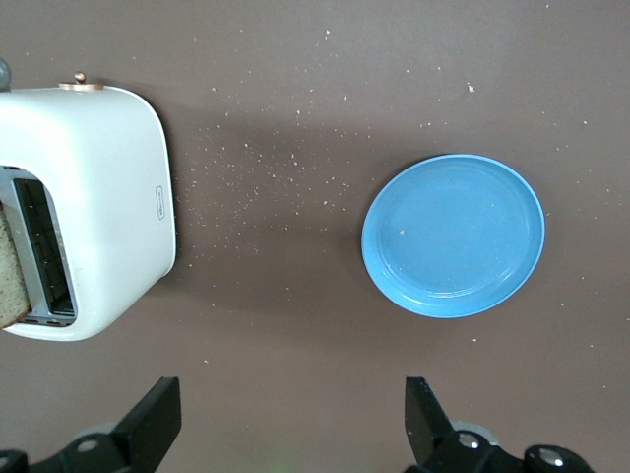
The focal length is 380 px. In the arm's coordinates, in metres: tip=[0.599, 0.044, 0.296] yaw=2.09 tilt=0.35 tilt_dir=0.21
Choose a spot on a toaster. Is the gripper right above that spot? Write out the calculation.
Toaster: at (97, 196)
Spot straight below the gripper: (338, 186)
Offset right in the picture: about -0.192 m
Offset up in the picture: about 0.030 m (measured parallel to the ground, though from here the point appears below the landing spot)
Picture right, in the arm's axes = (cos(yaw), sin(yaw)) = (cos(2.09), sin(2.09)) = (-0.496, 0.868)
Picture up, in the arm's axes = (-sin(yaw), cos(yaw)) = (-0.868, -0.496)
Move = offset right * picture right + offset up * picture up = -0.192 * (-0.496, 0.868) + 0.030 * (-0.868, -0.496) = (0.069, -0.182) m
New position = tip + move = (0.599, 0.044) + (0.069, -0.182) = (0.668, -0.138) m
Distance to move = sqrt(0.069^2 + (-0.182)^2) = 0.195 m
Lined up (within 0.02 m)? 0.195 >= 0.02, so no
